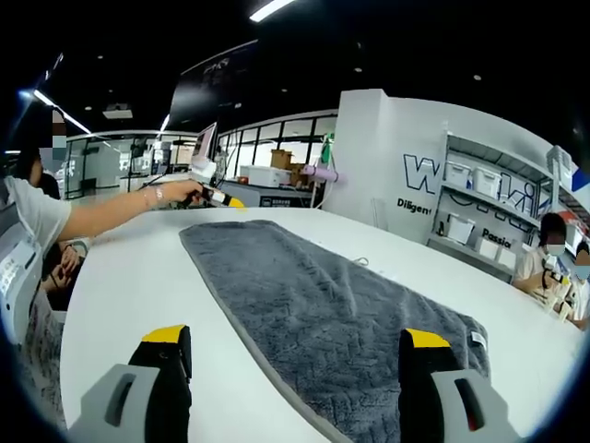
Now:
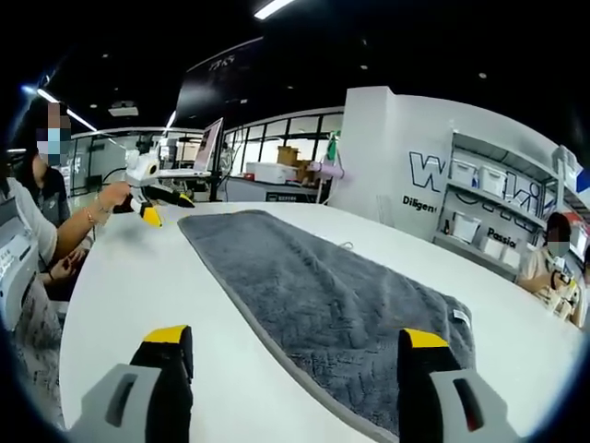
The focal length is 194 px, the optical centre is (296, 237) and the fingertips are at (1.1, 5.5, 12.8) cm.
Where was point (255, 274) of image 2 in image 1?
[264, 301]
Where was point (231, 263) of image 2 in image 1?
[236, 287]
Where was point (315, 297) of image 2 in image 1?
[331, 327]
